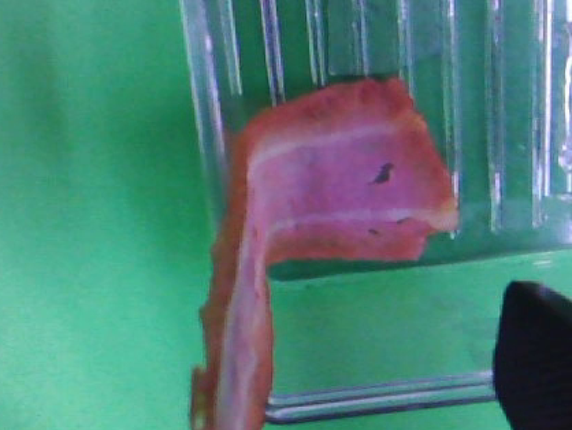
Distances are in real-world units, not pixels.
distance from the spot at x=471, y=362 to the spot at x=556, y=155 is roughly 6.4 cm
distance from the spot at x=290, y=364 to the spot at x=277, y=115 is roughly 7.4 cm
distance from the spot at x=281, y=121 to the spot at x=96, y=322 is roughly 7.7 cm
